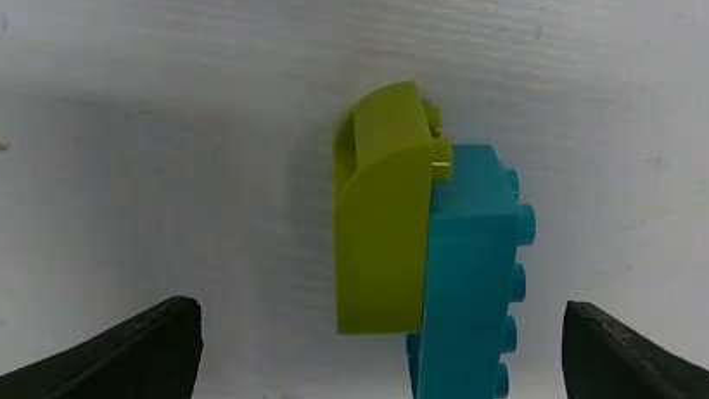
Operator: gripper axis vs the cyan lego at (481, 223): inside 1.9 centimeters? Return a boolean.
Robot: False
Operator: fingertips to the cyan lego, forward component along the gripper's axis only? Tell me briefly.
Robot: 0.9 centimeters along the approach axis.
